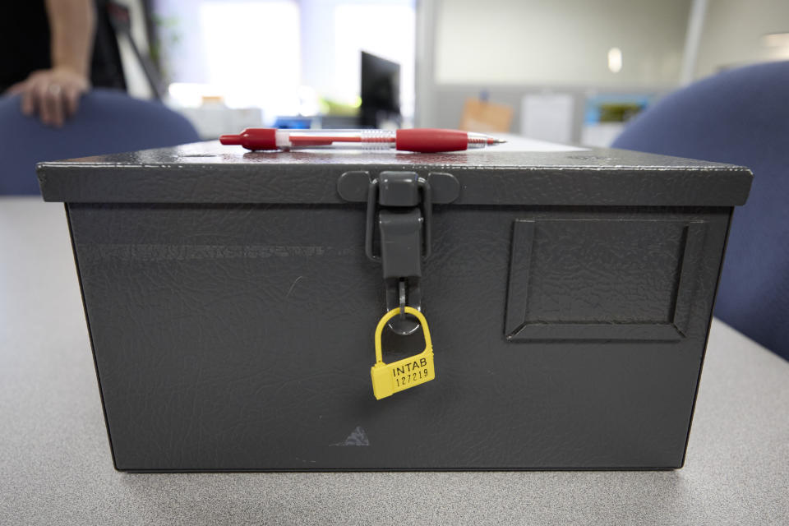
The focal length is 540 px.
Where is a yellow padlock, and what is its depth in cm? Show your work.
Pixel: (403, 366)
Edge pixels: (390, 395), (418, 311)
Apparent size = √((418 − 390)² + (395 − 311)²) = 89 px
Real size ≈ 3.8 cm
Depth = focal length × real size / apparent size = 540 × 3.8 / 89 = 23.1 cm
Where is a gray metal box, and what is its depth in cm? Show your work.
Pixel: (310, 300)
Edge pixels: (88, 305), (709, 310)
Apparent size = √((709 − 88)² + (310 − 305)²) = 621 px
Real size ≈ 27.3 cm
Depth = focal length × real size / apparent size = 540 × 27.3 / 621 = 23.7 cm
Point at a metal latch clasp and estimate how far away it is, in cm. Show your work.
Pixel: (399, 230)
Edge pixels: (396, 171), (406, 334)
Apparent size = √((406 − 396)² + (334 − 171)²) = 163 px
Real size ≈ 6.7 cm
Depth = focal length × real size / apparent size = 540 × 6.7 / 163 = 22.2 cm
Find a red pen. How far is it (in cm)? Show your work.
Pixel: (360, 138)
Edge pixels: (219, 138), (505, 140)
Apparent size = √((505 − 219)² + (140 − 138)²) = 286 px
Real size ≈ 14.7 cm
Depth = focal length × real size / apparent size = 540 × 14.7 / 286 = 27.8 cm
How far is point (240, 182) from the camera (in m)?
0.219
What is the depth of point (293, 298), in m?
0.236
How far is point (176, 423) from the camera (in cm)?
24.8
